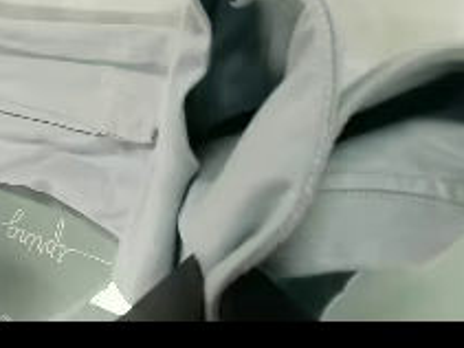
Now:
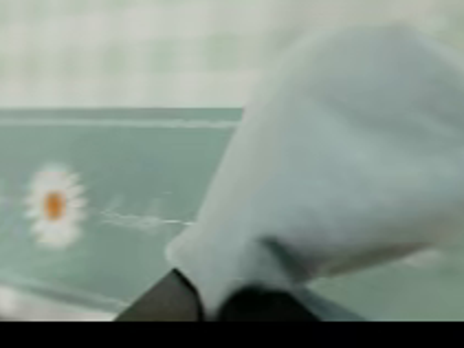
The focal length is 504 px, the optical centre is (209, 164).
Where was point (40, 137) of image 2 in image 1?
out of view
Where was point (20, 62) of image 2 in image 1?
out of view
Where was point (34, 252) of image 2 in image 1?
out of view
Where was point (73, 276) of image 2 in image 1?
out of view
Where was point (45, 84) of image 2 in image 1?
out of view
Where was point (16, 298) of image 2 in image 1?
out of view
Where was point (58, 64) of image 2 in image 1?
out of view
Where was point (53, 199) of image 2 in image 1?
out of view
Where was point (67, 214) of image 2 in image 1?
out of view
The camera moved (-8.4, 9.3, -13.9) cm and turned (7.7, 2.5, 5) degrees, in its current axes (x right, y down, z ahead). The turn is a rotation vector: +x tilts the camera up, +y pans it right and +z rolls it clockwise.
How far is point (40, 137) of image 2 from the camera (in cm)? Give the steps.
Match in image 1: out of view, so can't triangulate
Depth by eye ≈ 71.1 cm
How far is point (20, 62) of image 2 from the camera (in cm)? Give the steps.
Match in image 1: out of view, so can't triangulate
Depth by eye ≈ 71.9 cm
